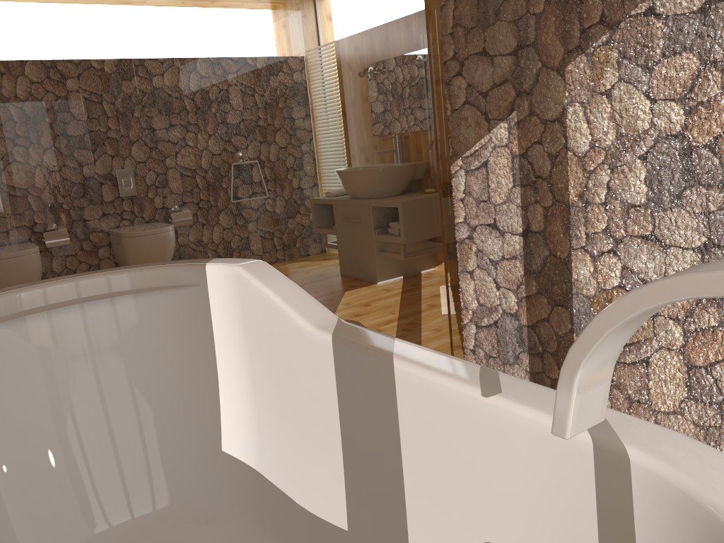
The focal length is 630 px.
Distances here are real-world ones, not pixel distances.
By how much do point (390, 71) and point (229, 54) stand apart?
1.38 metres

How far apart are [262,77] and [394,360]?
14.8 feet

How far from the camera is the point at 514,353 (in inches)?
89.2

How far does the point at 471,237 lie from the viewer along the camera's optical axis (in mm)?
2331

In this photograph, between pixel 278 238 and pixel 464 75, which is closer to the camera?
pixel 464 75

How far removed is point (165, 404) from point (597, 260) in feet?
4.31

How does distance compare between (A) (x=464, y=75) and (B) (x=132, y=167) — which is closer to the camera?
(A) (x=464, y=75)

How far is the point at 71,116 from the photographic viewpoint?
172 inches

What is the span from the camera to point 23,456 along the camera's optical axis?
4.85ft

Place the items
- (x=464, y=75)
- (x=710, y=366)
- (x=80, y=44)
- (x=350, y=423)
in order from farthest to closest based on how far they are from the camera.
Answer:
(x=80, y=44) > (x=464, y=75) > (x=710, y=366) > (x=350, y=423)

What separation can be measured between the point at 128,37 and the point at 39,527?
3.95m

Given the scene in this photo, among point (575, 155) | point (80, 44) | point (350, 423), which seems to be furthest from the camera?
point (80, 44)

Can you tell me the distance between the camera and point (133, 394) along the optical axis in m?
1.66

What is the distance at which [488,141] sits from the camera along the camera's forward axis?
2.17 meters

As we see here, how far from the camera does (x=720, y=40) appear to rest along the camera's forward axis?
1.49 meters

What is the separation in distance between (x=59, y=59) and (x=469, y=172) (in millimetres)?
3373

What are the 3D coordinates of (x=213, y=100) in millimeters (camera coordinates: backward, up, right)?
(-4939, 1345, -1167)

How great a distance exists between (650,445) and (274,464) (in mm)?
983

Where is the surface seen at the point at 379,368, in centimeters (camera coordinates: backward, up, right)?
(-110, -17, 3)

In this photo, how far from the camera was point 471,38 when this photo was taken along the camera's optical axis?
2134mm

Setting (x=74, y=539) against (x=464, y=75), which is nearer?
(x=74, y=539)

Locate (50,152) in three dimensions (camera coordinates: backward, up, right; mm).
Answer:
(-4328, 822, -2150)

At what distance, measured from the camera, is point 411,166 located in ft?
13.8
